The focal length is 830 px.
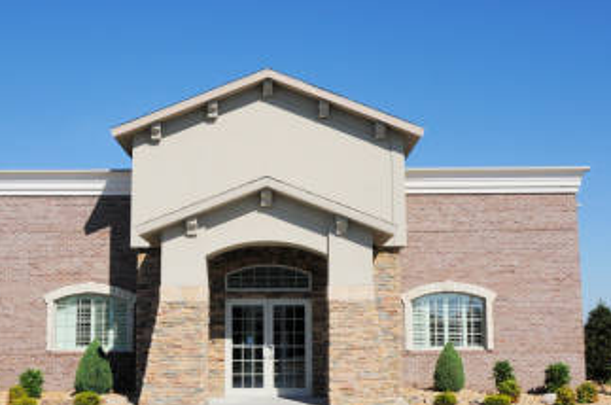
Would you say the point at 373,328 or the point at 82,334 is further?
the point at 82,334

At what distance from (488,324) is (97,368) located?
36.1ft

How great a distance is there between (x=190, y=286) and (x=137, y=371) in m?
3.78

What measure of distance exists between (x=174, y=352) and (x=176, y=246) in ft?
8.27

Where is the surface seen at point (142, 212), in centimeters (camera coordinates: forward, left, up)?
(2178, 430, -28)

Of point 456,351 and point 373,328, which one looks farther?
point 456,351

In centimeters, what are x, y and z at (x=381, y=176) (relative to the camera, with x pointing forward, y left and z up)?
(2214, -201, 68)

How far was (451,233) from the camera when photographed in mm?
24432

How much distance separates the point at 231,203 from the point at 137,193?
3138 mm

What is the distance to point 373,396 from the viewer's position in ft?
63.5

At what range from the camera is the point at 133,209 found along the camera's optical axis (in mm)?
21740

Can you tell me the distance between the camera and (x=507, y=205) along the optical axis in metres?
24.6

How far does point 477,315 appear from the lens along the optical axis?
24.4m

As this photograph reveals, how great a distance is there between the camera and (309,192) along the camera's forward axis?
20.6 metres

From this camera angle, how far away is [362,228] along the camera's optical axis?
66.5 feet

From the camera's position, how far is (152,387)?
763 inches

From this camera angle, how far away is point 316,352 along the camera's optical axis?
72.4 ft

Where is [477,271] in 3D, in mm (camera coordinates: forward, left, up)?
(24317, -4981, -1993)

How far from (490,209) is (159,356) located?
423 inches

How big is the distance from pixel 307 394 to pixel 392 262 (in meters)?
4.12

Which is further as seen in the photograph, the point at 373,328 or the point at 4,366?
the point at 4,366
